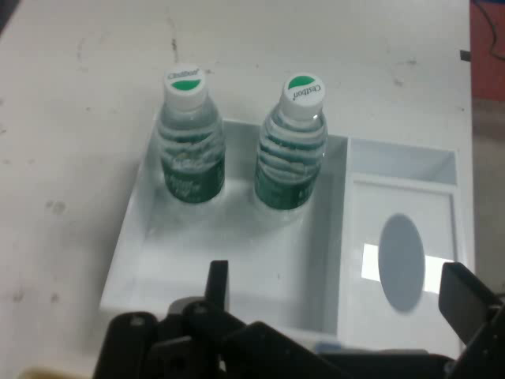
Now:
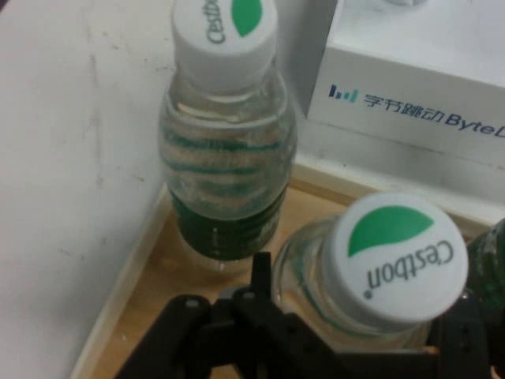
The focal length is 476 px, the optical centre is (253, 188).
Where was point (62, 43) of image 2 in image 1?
out of view
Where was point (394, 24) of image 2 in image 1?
[197, 231]
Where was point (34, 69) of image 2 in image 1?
out of view
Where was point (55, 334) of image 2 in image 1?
out of view
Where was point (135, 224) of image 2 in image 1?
out of view
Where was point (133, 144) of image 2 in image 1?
out of view
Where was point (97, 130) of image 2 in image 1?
out of view
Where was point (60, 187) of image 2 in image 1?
out of view
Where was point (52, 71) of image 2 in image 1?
out of view
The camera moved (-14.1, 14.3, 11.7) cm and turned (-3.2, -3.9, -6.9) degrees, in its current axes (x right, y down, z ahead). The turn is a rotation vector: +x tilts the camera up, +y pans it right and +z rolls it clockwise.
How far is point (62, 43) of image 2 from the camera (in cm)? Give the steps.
Same point in image 1: out of view, so can't triangulate
Depth by eye ≈ 37.2 cm
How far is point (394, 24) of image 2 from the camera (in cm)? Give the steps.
Same point in image 1: (197, 231)
Lens distortion: small
With the camera's turn undone = (197, 231) rotated by (3.2, 3.9, 6.9) degrees = (227, 199)
Shift in y = 199 − 24 = 175 px
Pixels from centre = 199 − 188 = 11 px
Depth = (focal length × move down − pixels from centre × move ahead) ÷ shift = (476 × 14.3 − 11 × 11.7) ÷ 175 = (6806.8 − 128.7) ÷ 175 = 6678.1 ÷ 175 = 38.2 cm
